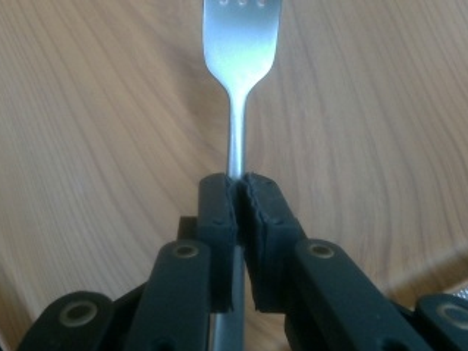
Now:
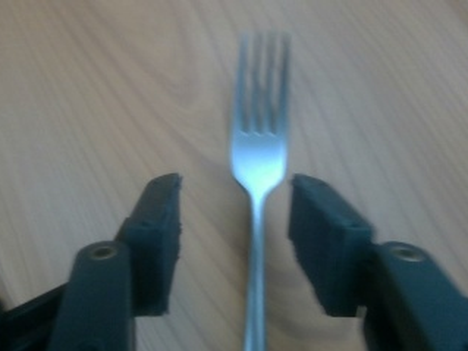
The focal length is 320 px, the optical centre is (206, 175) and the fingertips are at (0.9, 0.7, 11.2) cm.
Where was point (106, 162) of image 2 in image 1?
[56, 37]
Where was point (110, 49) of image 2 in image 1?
out of view
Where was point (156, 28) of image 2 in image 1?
out of view
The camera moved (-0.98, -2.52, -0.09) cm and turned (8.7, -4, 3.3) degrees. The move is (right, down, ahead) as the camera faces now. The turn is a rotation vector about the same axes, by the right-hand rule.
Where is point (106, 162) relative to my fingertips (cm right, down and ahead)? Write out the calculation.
In image 1: (56, 37)
Lens distortion: small
Without the rotation = (56, 37) rotated by (-8.7, 4, -3.3) degrees = (83, 102)
Disparity in y = 102 - 162 = -60 px
Pixels from centre = 102 - 175 = -73 px
Depth = (focal length * move down - pixels from centre * move ahead) / disparity = (320 * (-2.52) - (-73) * (-0.09)) / (-60) = (-806.4 - 6.57) / (-60) = -812.97 / (-60) = 13.5 cm
Right of the camera = (x - centre x) * depth / focal length = (106 - 206) * 13.5 / 320 = -4.2 cm
Down from the camera = (y - centre y) * depth / focal length = (162 - 175) * 13.5 / 320 = -0.5 cm
From the fingertips = (right, down, depth) - fingertips = (-4.2, -0.5, 13.5) - (0.9, 0.7, 11.2) = (-5.1, -1.2, 2.3) cm
Would closing now pinch that exact spot? no
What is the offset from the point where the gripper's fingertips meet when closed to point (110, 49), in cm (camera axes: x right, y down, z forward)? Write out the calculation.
In image 1: out of view, so can't triangulate
Depth ~ 15.0 cm
Right of the camera = (x - centre x) * depth / focal length = (110 - 206) * 15.0 / 320 = -4.5 cm
Down from the camera = (y - centre y) * depth / focal length = (49 - 175) * 15.0 / 320 = -5.9 cm
From the fingertips = (right, down, depth) - fingertips = (-4.5, -5.9, 15.0) - (0.9, 0.7, 11.2) = (-5.4, -6.6, 3.8) cm
Would closing now pinch that exact spot? no
